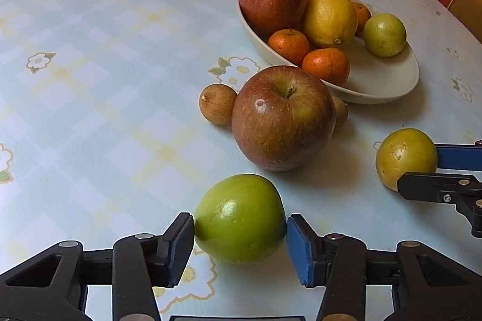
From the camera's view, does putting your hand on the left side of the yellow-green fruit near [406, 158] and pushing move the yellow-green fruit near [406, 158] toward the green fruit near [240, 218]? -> No
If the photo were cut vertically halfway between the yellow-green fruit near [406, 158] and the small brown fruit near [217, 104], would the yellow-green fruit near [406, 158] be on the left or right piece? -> Right
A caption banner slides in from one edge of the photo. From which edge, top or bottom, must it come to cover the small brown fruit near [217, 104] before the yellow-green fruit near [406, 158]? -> Top
